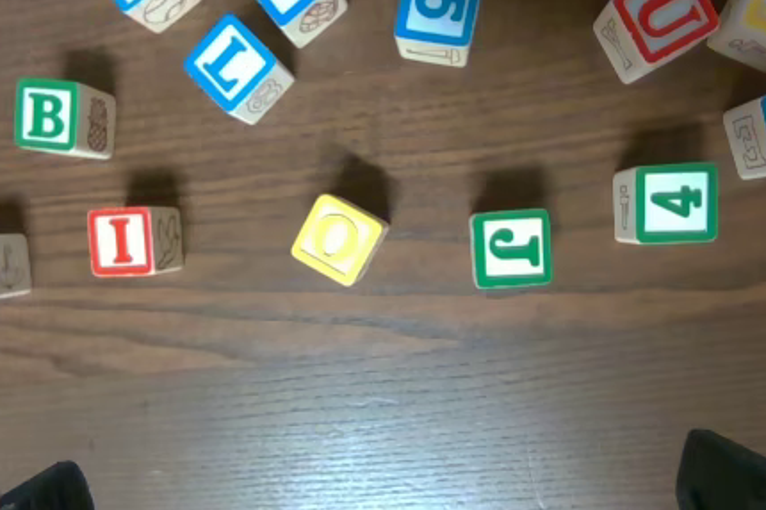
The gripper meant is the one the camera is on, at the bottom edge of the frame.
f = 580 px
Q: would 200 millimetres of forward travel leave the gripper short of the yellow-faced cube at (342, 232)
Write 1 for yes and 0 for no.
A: 0
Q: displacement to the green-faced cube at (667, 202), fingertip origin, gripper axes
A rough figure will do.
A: 115 millimetres right, 8 millimetres up, 144 millimetres forward
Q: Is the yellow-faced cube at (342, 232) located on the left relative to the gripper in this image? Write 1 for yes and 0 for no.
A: 1
